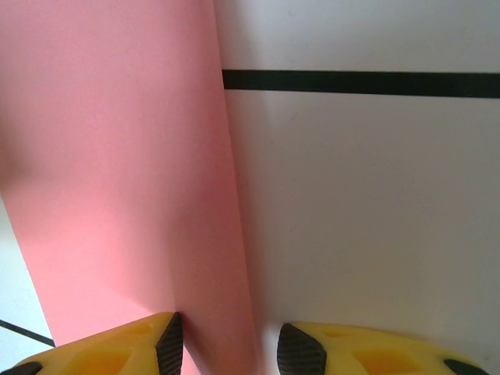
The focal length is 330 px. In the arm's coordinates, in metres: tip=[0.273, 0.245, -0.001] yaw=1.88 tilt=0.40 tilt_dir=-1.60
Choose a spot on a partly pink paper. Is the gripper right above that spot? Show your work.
Partly pink paper: at (96, 96)
Where the gripper would land: (240, 327)
Gap right in the image ~ -0.031 m
Gap up in the image ~ 0.062 m
Image right, in the arm's axes = (cos(yaw), sin(yaw)) = (cos(1.88), sin(1.88)) = (-0.304, 0.953)
Image up, in the arm's axes = (-sin(yaw), cos(yaw)) = (-0.953, -0.304)
Move = gap right * image right + gap up * image up = -0.031 * (-0.304, 0.953) + 0.062 * (-0.953, -0.304) = (-0.050, -0.048) m
Goal = tip + move = (0.273, 0.245) + (-0.050, -0.048) = (0.223, 0.197) m
Distance to move = sqrt((-0.050)**2 + (-0.048)**2) = 0.069 m
Lined up (within 0.02 m)? 0.069 >= 0.02, so no
